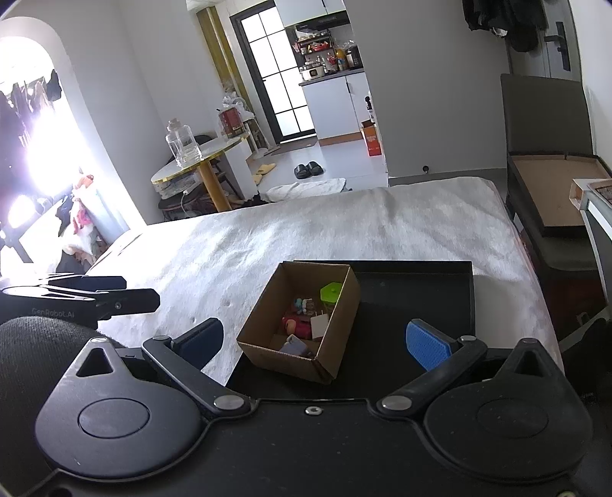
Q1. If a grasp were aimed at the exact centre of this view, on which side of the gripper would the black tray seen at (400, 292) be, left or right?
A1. Right

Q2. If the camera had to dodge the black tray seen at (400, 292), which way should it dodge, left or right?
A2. Left

